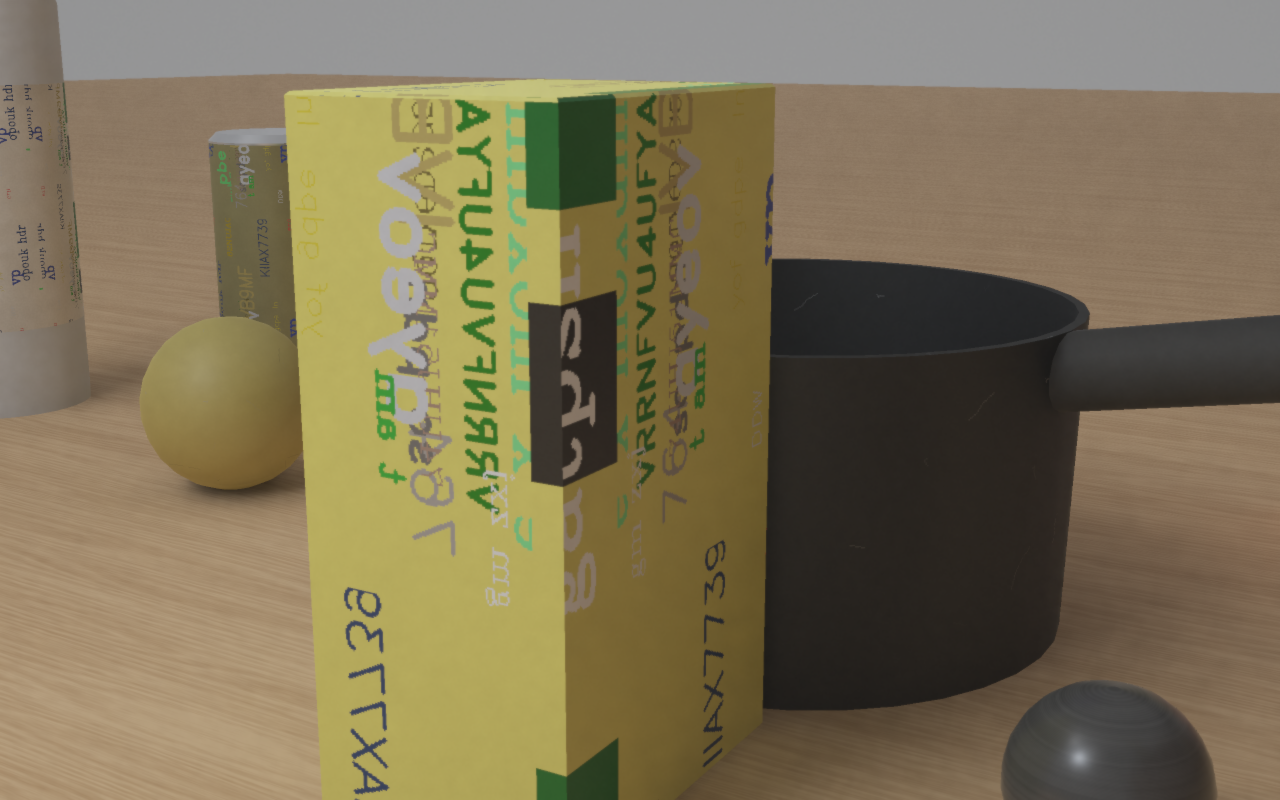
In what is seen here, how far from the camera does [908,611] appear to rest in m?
0.395

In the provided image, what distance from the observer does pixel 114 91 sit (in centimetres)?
452.1

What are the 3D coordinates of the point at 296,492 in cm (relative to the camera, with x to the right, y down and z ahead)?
(-13.3, 3.6, 58.7)

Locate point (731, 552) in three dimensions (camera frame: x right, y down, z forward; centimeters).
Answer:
(2.2, 3.6, 36.2)

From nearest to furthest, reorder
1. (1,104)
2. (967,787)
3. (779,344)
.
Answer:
(967,787), (779,344), (1,104)

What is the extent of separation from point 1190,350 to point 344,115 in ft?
0.712

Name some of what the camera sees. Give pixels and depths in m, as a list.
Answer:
- ball (224, 403): 0.556 m

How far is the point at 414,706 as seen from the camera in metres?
0.324

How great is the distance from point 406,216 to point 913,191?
1453 mm

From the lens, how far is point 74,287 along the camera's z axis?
0.719 metres

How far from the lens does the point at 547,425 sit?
291mm

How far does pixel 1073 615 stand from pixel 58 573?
1.068ft

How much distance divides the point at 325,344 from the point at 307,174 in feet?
0.115

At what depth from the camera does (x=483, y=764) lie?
0.317m

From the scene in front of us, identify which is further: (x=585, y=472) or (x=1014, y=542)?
(x=1014, y=542)

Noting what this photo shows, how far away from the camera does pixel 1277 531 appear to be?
0.542 metres

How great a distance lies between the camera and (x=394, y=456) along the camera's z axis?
312 millimetres

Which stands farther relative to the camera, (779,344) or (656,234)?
(779,344)
